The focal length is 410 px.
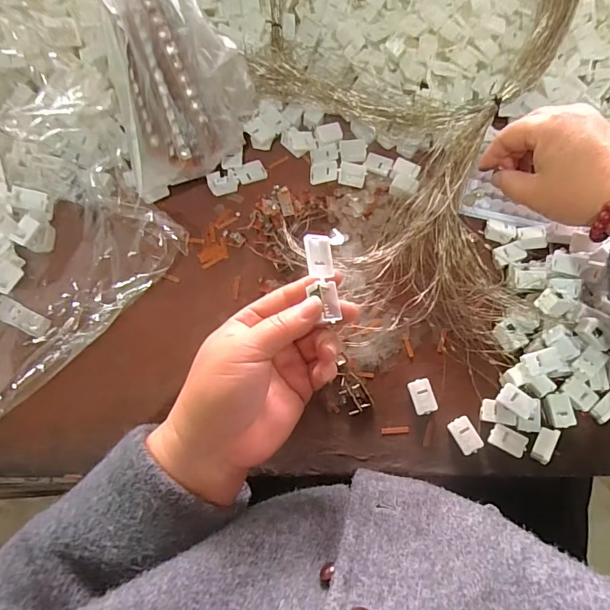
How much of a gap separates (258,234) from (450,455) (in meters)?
0.256

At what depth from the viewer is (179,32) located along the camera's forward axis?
0.344m

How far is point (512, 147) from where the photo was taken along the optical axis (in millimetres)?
309

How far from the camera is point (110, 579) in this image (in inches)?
8.83

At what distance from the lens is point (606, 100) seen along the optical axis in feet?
1.364

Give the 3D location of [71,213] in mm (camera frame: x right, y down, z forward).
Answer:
(-216, -84, 418)

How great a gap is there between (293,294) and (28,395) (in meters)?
0.236

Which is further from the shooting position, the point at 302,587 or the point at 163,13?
the point at 163,13

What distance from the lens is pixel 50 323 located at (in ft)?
1.237

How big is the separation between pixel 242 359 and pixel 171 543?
0.358 ft

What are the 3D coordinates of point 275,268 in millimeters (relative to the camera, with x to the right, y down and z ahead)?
(-24, -32, 379)

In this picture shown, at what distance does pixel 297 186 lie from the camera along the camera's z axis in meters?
0.418

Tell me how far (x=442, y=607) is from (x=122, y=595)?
0.503 feet

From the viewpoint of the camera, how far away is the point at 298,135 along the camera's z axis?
42.3 cm

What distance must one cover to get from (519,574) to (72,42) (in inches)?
21.77

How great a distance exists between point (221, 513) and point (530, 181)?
0.309 m

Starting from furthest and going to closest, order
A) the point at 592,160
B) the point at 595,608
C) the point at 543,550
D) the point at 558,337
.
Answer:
the point at 558,337 > the point at 592,160 > the point at 543,550 > the point at 595,608

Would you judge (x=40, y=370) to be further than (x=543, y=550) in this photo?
Yes

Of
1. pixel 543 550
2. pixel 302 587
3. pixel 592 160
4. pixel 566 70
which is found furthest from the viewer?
pixel 566 70

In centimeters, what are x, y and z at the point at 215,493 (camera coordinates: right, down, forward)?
(-5.1, 11.0, 24.1)

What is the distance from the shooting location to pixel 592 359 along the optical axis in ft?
1.000

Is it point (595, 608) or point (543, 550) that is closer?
point (595, 608)

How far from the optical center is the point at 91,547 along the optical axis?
0.741 feet
